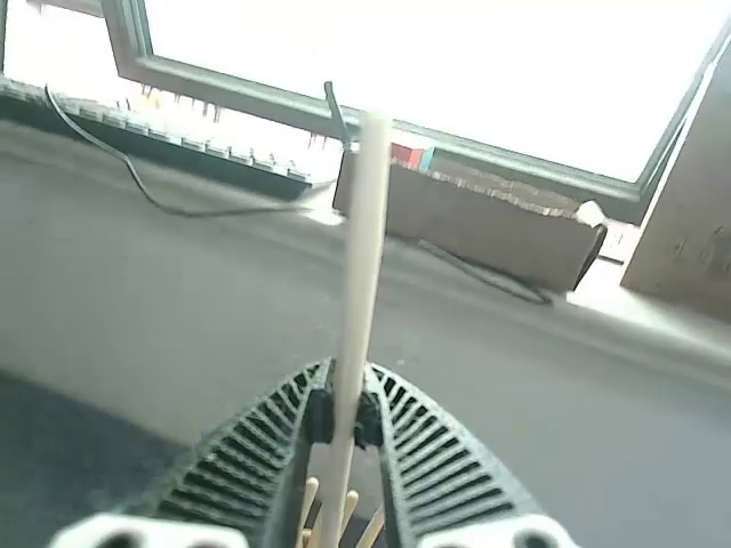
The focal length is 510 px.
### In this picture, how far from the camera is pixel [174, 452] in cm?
50.1 centimetres

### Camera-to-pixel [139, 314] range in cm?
48.4 centimetres

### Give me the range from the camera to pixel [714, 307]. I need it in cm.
38.3 centimetres

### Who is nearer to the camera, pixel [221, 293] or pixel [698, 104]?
pixel [698, 104]

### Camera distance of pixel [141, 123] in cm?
41.6 centimetres

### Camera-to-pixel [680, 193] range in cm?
38.0 centimetres

